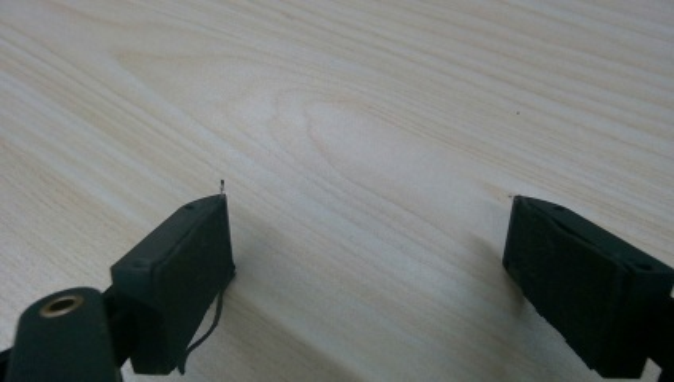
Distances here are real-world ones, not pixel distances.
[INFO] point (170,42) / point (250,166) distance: 8.4 cm
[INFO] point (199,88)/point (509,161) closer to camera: Point (509,161)
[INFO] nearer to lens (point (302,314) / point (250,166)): Point (302,314)
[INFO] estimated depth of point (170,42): 17.0 cm
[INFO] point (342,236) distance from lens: 12.7 cm
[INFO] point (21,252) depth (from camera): 13.3 cm
